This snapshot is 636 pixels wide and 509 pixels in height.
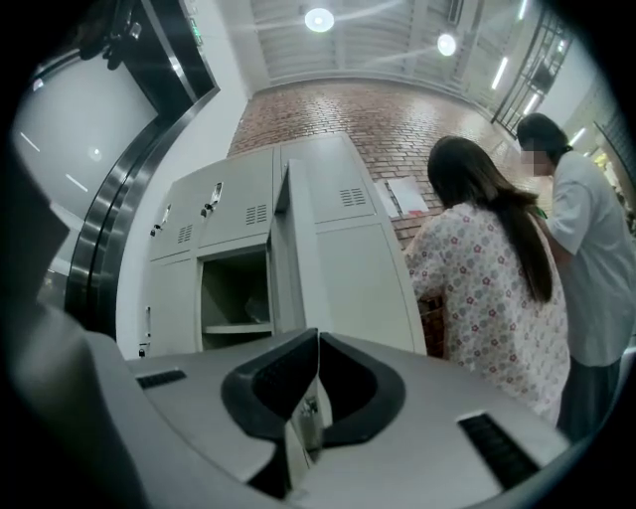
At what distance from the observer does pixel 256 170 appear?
48.7 cm

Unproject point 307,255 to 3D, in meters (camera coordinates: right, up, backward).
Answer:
(-0.010, -0.003, -0.129)

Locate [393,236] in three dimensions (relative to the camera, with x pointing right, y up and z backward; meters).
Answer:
(0.192, 0.042, -0.362)

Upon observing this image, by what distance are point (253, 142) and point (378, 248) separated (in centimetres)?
161.5

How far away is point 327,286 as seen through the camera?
33.3 centimetres

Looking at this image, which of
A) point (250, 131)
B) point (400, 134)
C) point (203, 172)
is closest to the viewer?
point (203, 172)

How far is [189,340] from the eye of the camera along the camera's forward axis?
299 millimetres

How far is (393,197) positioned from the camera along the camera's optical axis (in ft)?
2.944

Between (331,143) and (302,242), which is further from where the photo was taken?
(331,143)

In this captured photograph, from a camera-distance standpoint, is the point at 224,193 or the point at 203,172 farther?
the point at 203,172

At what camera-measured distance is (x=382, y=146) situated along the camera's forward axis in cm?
108.6

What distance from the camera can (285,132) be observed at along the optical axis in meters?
1.252

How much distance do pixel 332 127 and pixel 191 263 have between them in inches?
63.78

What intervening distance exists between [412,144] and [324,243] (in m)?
1.517

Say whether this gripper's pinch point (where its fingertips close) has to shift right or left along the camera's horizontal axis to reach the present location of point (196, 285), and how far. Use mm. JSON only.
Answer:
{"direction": "left", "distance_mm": 345}

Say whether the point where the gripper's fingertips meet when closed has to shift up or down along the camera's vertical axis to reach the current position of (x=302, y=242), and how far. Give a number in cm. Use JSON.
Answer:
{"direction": "up", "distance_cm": 6.2}

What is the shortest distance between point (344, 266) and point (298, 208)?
9.08 inches

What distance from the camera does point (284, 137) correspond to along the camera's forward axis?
121.7 centimetres

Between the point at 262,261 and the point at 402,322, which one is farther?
the point at 262,261

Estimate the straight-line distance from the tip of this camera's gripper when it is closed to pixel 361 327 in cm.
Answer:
24.0

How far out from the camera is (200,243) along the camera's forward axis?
1.310ft

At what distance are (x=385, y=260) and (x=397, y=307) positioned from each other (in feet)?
0.368

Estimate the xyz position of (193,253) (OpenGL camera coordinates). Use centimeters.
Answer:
(-39.2, -0.2, -38.9)

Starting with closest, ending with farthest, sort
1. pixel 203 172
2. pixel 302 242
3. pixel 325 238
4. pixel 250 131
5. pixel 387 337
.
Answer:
pixel 302 242 → pixel 387 337 → pixel 325 238 → pixel 203 172 → pixel 250 131

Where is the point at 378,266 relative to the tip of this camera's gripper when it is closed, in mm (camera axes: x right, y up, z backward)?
(148, 19, -233)

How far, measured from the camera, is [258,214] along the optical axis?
0.415 metres

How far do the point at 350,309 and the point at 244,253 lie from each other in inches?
12.46
